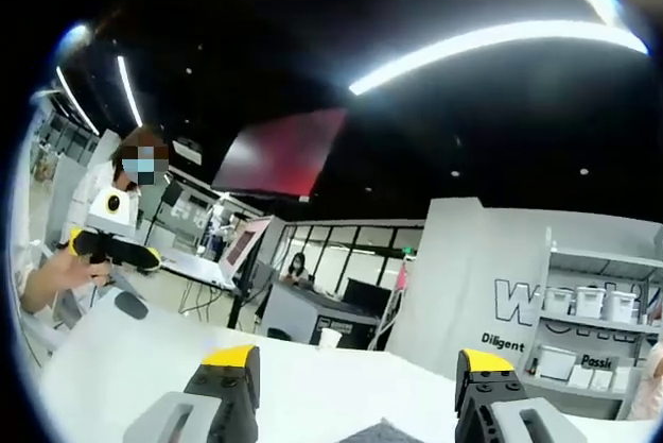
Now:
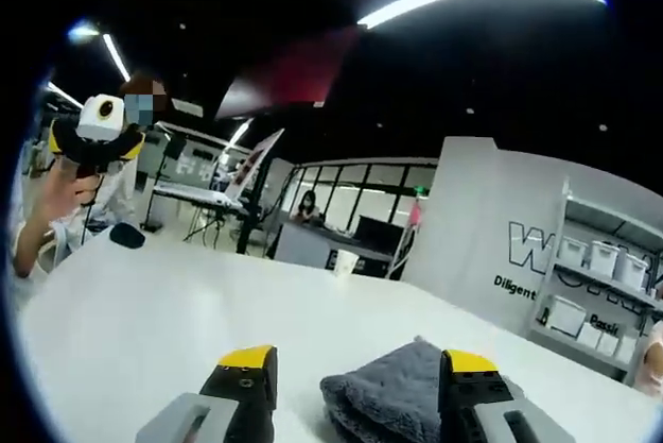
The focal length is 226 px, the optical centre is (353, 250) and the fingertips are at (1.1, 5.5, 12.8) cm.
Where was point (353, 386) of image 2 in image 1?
out of view
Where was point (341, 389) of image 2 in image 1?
out of view
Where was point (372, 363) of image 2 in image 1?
[340, 442]
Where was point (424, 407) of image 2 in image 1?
out of view
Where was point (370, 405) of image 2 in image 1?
out of view
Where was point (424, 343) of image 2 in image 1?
[387, 426]
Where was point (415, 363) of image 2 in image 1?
[375, 442]
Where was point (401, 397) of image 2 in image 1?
out of view
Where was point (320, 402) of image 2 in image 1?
out of view
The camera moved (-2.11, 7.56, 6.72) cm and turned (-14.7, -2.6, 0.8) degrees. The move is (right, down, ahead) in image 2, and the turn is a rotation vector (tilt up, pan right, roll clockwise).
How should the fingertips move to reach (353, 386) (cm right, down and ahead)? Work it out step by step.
In image 1: out of view, so can't triangulate
Depth by eye: about 15.2 cm
Right of the camera: about 0.0 cm
Down from the camera: about 10.5 cm
From the fingertips = (right, down, depth) - fingertips = (0.0, 10.5, 15.2) - (1.1, 5.5, 12.8) = (-1.1, 5.0, 2.4) cm
Would the fingertips close on that exact spot? no
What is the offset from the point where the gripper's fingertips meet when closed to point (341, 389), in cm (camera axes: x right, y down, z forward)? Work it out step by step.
In image 1: out of view, so can't triangulate
Depth by eye: about 14.9 cm
Right of the camera: about -0.9 cm
Down from the camera: about 10.6 cm
From the fingertips = (right, down, depth) - fingertips = (-0.9, 10.6, 14.9) - (1.1, 5.5, 12.8) = (-2.0, 5.1, 2.1) cm
Would the fingertips close on that exact spot? no
